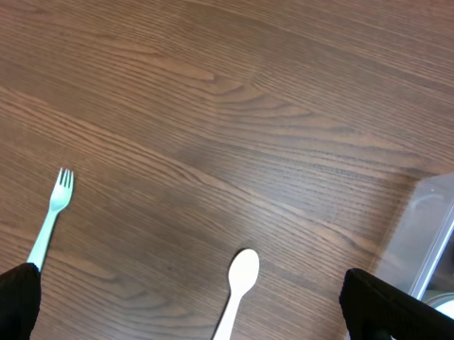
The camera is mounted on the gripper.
> Say how far the tool tip is from the spoon. Give it in inches.
11.2 inches
> Looking at this frame, should the TCP go left to align with the fork?
yes
> The fork — depth? Give it in inches.
15.4 inches
